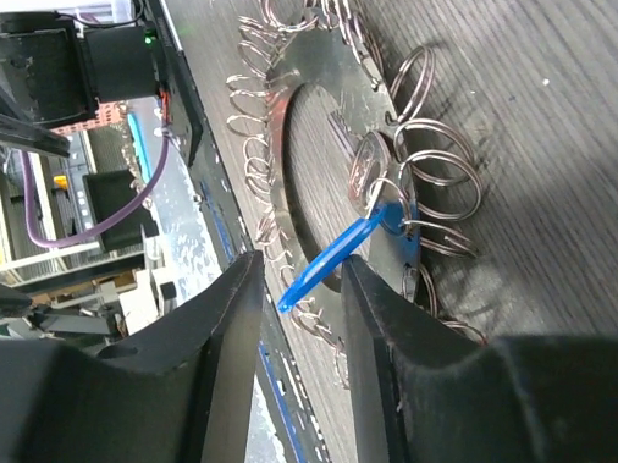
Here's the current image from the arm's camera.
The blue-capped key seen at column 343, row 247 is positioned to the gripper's right.
